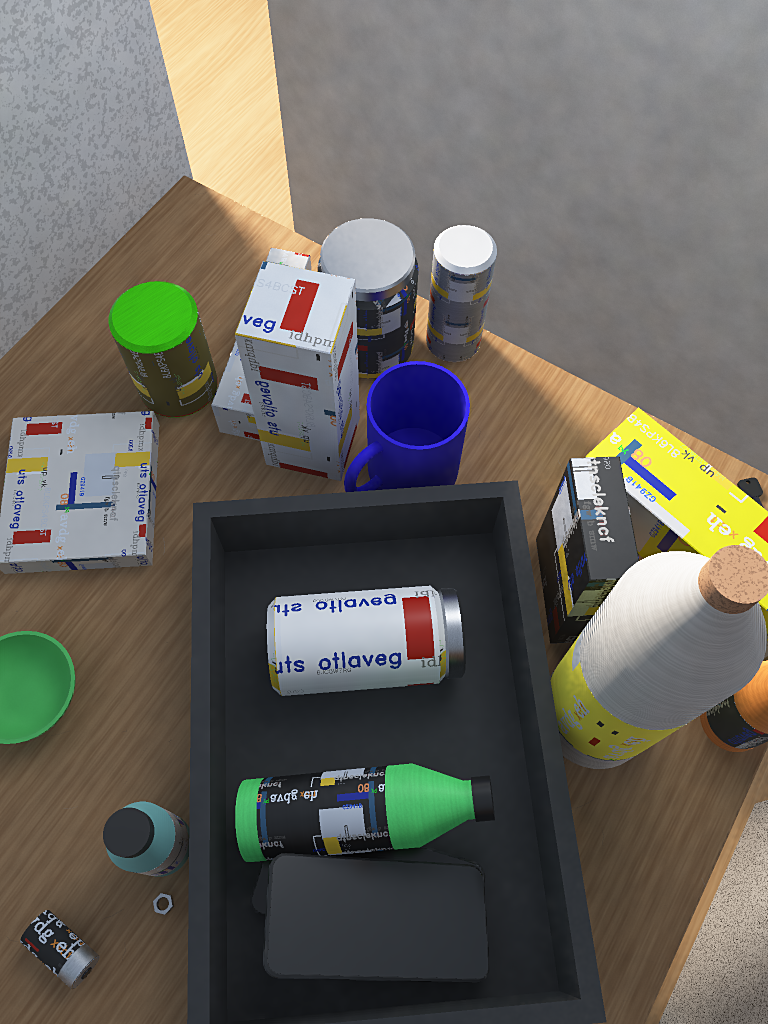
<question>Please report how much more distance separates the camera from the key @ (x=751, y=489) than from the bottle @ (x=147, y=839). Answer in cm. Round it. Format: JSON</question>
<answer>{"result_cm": 22}</answer>
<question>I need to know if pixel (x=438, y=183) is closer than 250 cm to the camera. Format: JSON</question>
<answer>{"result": true}</answer>
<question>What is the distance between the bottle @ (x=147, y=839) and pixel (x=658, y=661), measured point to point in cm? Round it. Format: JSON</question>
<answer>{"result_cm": 34}</answer>
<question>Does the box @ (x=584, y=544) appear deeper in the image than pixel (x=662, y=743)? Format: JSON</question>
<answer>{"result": false}</answer>
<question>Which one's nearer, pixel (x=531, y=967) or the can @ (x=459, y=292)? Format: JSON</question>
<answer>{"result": "pixel (x=531, y=967)"}</answer>
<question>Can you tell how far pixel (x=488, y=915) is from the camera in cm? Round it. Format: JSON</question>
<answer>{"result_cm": 64}</answer>
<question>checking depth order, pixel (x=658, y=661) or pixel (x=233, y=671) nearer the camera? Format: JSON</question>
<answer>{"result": "pixel (x=658, y=661)"}</answer>
